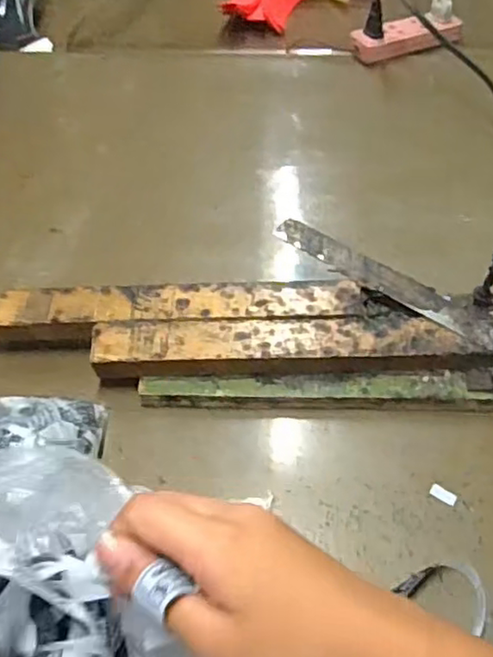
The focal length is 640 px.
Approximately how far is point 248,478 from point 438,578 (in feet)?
0.512

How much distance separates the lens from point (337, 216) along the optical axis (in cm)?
62.3

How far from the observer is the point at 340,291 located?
0.520 metres

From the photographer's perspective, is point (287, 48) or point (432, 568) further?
point (287, 48)

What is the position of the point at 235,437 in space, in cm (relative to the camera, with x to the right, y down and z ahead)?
(-0.8, 8.7, 50.0)

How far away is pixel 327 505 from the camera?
0.454 metres

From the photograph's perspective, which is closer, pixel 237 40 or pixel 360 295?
pixel 360 295

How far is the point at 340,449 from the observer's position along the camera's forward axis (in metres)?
0.480

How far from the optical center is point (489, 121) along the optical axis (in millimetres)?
714

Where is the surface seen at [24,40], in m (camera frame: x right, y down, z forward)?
(-0.256, -0.335, 0.830)

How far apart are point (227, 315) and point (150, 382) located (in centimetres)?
8.0

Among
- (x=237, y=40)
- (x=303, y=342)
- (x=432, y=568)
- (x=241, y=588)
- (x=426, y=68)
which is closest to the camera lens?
(x=241, y=588)

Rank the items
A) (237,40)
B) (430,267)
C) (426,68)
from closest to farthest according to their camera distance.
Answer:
(430,267)
(426,68)
(237,40)

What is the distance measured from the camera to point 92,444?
47.5cm

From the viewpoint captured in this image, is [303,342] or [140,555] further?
[303,342]

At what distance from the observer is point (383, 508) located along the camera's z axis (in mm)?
449

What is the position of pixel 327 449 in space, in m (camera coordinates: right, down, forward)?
(0.062, 0.094, 0.481)

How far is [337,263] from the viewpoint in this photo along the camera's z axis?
21.15 inches

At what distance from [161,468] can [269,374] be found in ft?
0.360

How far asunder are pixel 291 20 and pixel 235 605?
2.725 feet

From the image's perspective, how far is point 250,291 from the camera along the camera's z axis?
1.725ft

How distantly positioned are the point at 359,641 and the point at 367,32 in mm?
743

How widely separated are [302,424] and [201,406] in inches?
3.28
